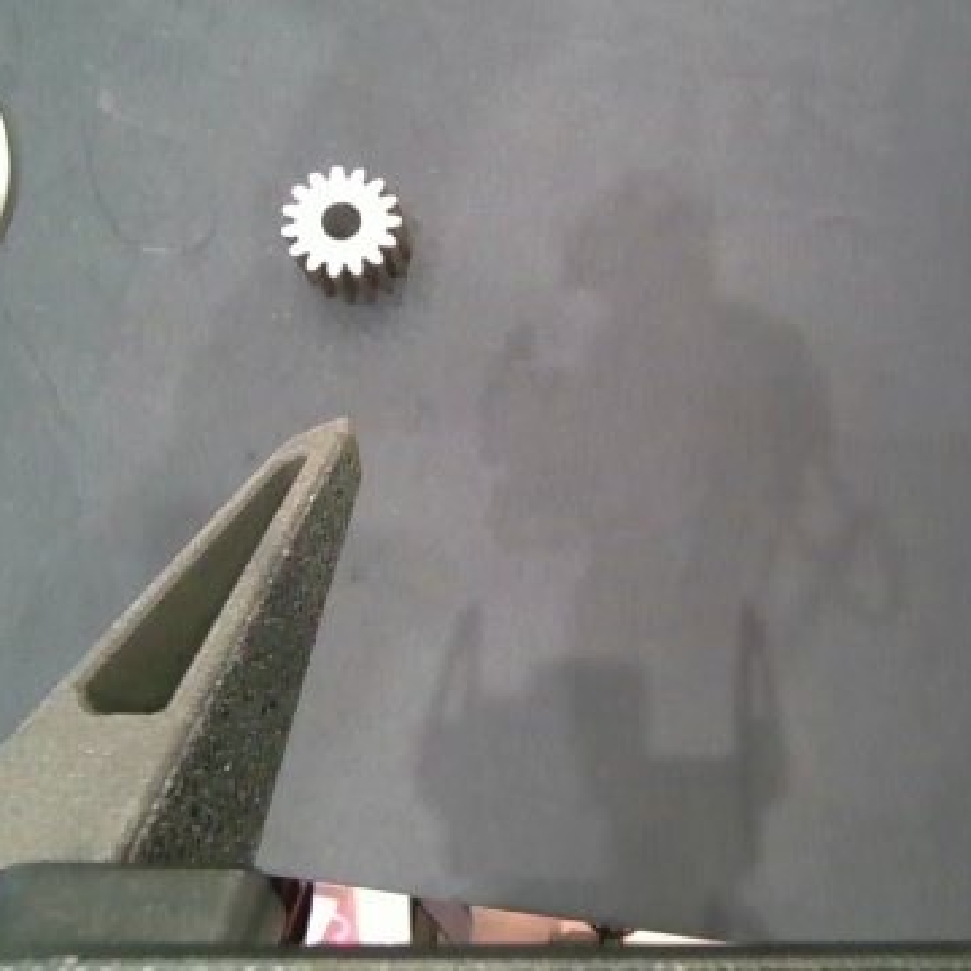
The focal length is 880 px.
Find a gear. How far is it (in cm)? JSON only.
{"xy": [346, 233], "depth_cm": 32.4}
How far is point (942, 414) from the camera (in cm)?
34.5
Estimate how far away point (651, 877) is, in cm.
31.1
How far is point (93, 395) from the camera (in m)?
0.324
